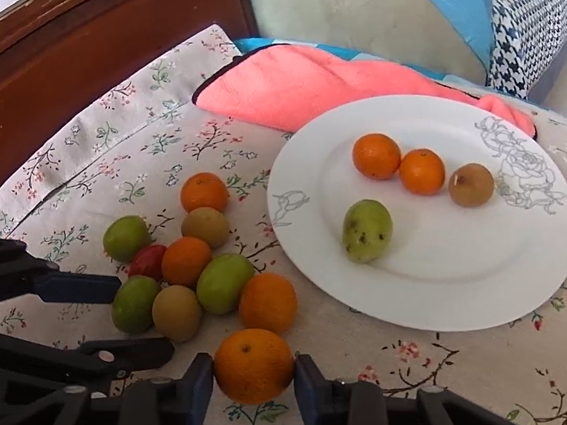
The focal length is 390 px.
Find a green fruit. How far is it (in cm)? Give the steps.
Location: (225, 274)
Edges: (208, 310), (238, 254)
Apparent size = √((238 − 208)² + (310 − 254)²) = 64 px
Actual size ≈ 3.5 cm
Depth = focal length × actual size ÷ apparent size = 390 × 3.5 ÷ 64 = 21.3 cm
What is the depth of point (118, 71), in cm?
38.5
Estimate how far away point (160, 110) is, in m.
0.394
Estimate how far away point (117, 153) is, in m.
0.361
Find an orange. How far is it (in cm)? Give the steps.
Location: (255, 362)
Edges: (253, 328), (253, 404)
Apparent size = 404 − 328 = 76 px
Actual size ≈ 2.8 cm
Depth = focal length × actual size ÷ apparent size = 390 × 2.8 ÷ 76 = 14.4 cm
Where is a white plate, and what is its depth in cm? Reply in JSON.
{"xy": [454, 269], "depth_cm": 19.5}
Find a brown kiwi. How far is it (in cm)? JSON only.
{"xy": [471, 184], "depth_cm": 20.0}
